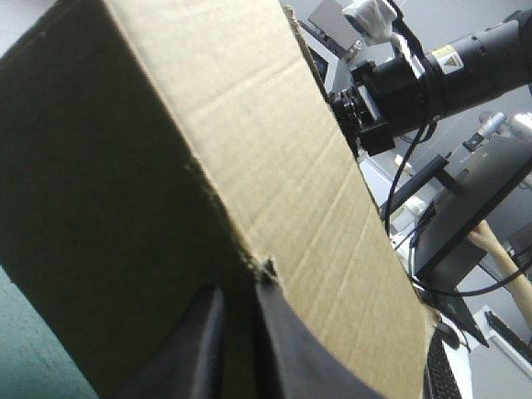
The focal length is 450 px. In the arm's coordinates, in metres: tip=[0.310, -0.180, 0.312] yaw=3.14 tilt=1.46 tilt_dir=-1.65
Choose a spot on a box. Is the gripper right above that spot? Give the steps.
Box: at (151, 147)
Where the gripper would land: (240, 316)
Error right in the picture ~ -0.042 m
Error up in the picture ~ 0.012 m
Picture right, in the arm's axes = (cos(yaw), sin(yaw)) = (cos(3.14), sin(3.14)) = (-1.000, 0.002)
Picture up, in the arm's axes = (-sin(yaw), cos(yaw)) = (-0.002, -1.000)
Move = error right * picture right + error up * picture up = -0.042 * (-1.000, 0.002) + 0.012 * (-0.002, -1.000) = (0.042, -0.012) m
New position = tip + move = (0.310, -0.180) + (0.042, -0.012) = (0.352, -0.192) m
Distance to move = sqrt(0.042**2 + (-0.012)**2) = 0.044 m
Lined up (within 0.02 m)? 0.044 >= 0.02, so no
